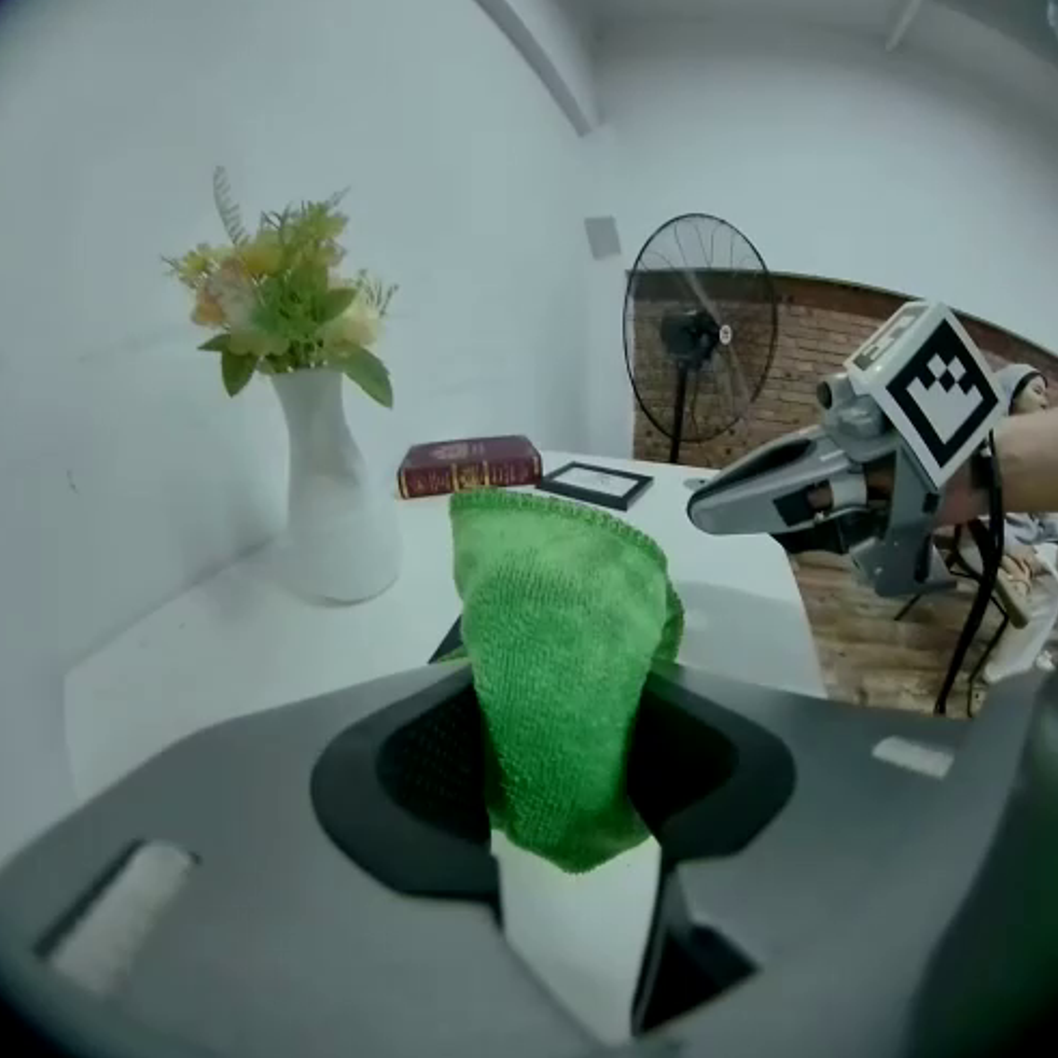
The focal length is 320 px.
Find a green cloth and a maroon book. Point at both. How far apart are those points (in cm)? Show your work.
Green cloth: at (572, 604), depth ≈ 7.3 cm
Maroon book: at (470, 462), depth ≈ 48.3 cm
Offset in the image plane ≈ 14.7 cm
Depth offset = 48.3 - 7.3 = 41.0 cm
Distance = √(offset in the image plane² + depth offset²) = √(14.7² + 41.0²) = 43.6 cm
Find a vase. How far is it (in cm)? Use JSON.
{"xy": [341, 544], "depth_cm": 24.3}
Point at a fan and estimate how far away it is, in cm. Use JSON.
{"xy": [701, 322], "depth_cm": 94.7}
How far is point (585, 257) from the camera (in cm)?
129.9
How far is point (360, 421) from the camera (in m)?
0.47
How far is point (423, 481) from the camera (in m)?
0.47
